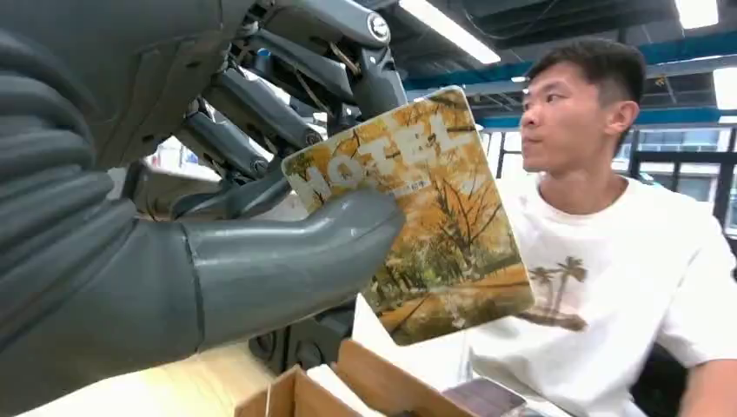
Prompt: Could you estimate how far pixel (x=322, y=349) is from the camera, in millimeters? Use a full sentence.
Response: The depth of pixel (x=322, y=349) is 384 mm.

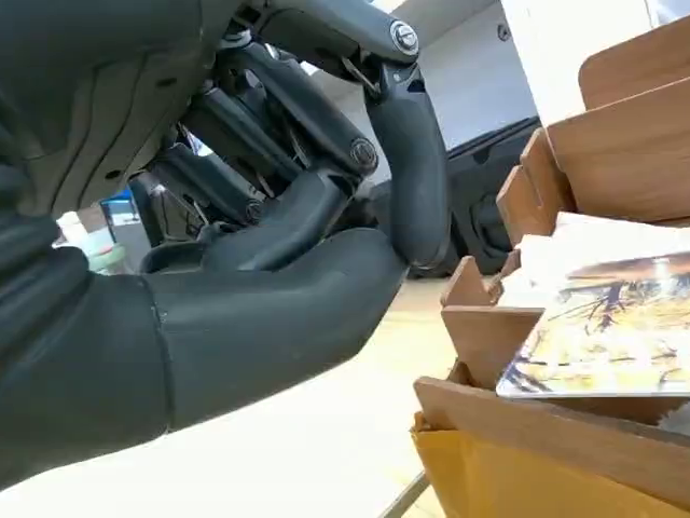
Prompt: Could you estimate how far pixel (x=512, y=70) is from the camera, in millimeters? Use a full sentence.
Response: The depth of pixel (x=512, y=70) is 481 mm.

